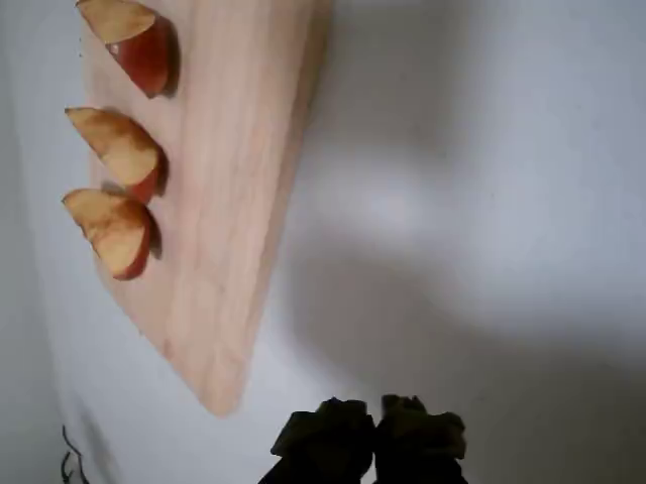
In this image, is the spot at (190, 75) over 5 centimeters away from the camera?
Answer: yes
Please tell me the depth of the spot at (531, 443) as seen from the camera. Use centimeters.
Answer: 9
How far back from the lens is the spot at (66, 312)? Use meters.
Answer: 0.36
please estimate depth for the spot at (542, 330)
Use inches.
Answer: 3
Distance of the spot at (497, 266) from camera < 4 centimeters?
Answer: no
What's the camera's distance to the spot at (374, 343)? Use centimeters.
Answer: 11
